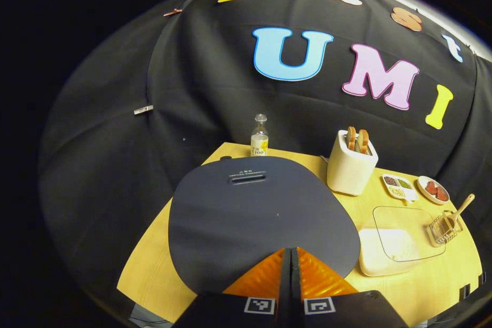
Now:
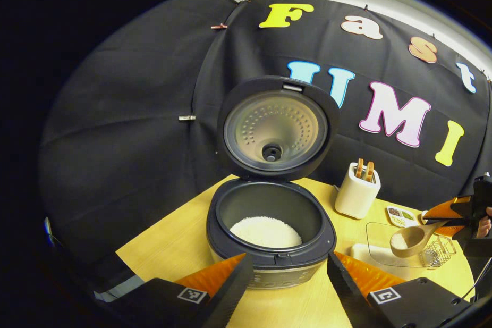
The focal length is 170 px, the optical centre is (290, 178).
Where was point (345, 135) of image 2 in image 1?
[327, 99]
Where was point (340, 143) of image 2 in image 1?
[322, 109]
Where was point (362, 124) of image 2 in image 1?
[345, 87]
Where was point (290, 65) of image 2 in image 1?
[256, 32]
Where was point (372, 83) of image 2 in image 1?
[354, 45]
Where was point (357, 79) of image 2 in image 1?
[336, 41]
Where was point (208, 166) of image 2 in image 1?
[179, 155]
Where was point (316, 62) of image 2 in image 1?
[287, 27]
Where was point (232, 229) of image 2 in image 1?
hidden
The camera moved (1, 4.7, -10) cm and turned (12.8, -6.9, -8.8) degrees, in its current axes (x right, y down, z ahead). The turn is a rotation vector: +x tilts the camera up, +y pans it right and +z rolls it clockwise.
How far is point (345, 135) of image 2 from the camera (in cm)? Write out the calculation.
Match in image 1: (327, 99)
Lens distortion: too large to triangulate
Depth by eye: about 77.7 cm
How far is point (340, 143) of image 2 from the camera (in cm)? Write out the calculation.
Match in image 1: (322, 109)
Lens distortion: too large to triangulate
Depth by eye: about 79.6 cm
